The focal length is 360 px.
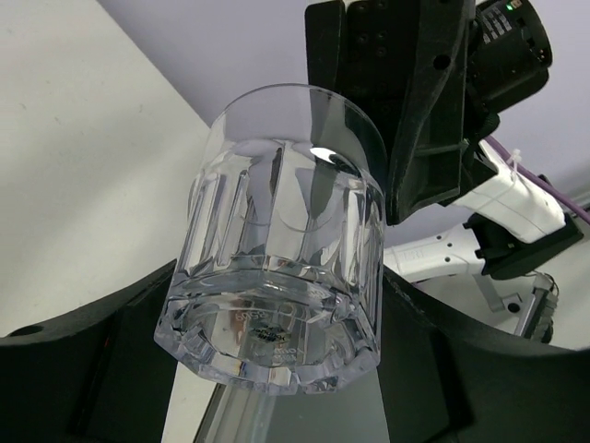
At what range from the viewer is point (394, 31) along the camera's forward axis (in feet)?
0.601

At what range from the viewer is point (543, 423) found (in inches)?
1.90

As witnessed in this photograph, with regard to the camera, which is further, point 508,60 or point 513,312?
point 513,312

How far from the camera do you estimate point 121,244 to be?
452 millimetres

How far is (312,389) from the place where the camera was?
10.7 centimetres

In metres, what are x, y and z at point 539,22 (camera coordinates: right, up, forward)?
(0.153, 0.125, 0.222)

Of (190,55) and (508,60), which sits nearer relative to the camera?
(508,60)

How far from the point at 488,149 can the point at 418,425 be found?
0.328m

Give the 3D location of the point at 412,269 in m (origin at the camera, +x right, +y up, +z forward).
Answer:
(0.167, -0.063, 0.506)

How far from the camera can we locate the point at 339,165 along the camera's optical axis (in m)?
0.117

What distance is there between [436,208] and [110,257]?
635mm

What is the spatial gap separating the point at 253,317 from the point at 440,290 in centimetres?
88.1

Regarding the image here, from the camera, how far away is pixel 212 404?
44.9 cm

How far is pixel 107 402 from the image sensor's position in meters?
0.081

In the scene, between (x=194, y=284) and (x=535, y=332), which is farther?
(x=535, y=332)

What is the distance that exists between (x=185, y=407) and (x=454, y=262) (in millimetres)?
388

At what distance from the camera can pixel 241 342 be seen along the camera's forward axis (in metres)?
0.099
